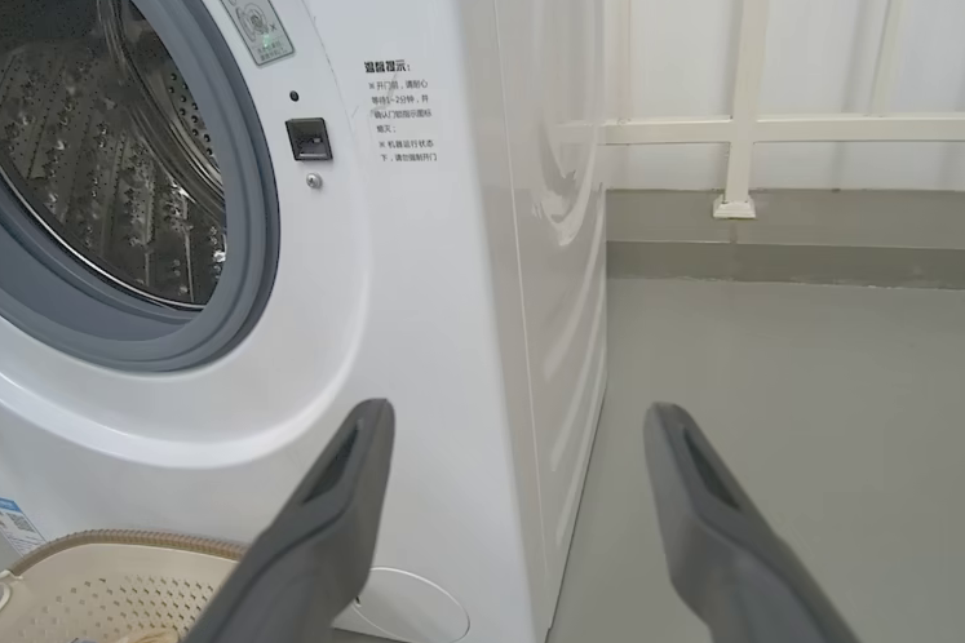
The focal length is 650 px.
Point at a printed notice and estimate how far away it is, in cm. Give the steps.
Location: (399, 88)
Endpoints: (397, 59), (407, 162)
Size in pixels = √((407 - 397)² + (162 - 59)²) = 103 px
Actual size ≈ 4.5 cm
Distance from the camera = focal length × actual size / size in pixels = 650 × 4.5 / 103 = 28.4 cm
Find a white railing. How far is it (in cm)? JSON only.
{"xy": [738, 131], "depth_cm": 105.4}
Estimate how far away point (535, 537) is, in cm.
46.4
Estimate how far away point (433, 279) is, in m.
0.337
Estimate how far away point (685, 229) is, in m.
1.105
